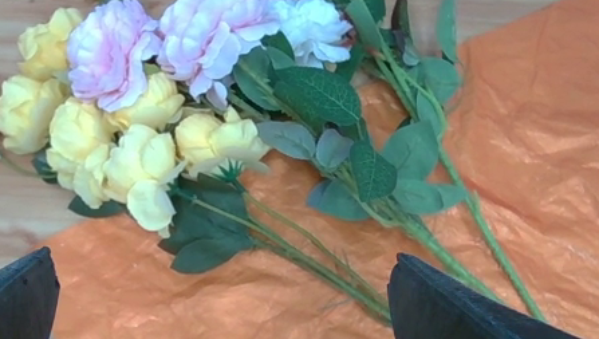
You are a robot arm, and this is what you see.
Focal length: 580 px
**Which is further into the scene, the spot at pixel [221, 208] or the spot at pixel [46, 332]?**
the spot at pixel [221, 208]

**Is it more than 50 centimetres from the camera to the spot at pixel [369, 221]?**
no

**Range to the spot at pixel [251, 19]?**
32.0 centimetres

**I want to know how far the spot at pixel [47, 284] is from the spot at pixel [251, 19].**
22.0 centimetres

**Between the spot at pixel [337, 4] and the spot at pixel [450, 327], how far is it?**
30.5 centimetres

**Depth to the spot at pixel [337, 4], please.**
38.5 centimetres

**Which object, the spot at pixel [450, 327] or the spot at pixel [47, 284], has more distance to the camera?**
the spot at pixel [47, 284]

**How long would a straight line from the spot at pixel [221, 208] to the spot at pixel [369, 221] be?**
9.7 centimetres

